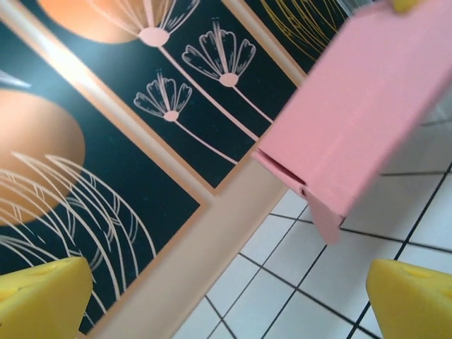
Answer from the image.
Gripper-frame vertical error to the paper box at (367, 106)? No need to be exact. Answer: 3cm up.
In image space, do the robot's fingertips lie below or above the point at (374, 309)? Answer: Above.
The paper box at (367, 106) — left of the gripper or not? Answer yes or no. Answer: No.
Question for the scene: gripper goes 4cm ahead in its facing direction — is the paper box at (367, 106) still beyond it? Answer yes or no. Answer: Yes.
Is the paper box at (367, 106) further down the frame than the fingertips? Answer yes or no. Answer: No.
